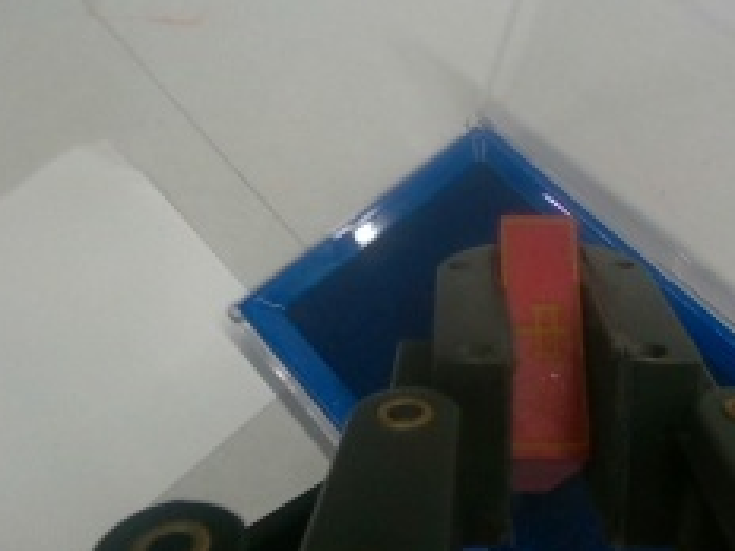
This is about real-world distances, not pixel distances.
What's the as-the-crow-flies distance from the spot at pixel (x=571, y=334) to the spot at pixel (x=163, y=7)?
21.9cm.
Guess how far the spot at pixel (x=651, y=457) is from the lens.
7.2cm.
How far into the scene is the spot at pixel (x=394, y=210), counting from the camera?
18.1cm.
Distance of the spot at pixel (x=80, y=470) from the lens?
18.1cm.
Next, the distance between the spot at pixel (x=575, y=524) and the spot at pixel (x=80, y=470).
12.0cm.
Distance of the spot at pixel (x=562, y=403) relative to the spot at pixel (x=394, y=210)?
10.3cm.
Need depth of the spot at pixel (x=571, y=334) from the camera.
9.0cm.
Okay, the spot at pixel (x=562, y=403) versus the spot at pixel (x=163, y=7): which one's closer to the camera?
The spot at pixel (x=562, y=403).
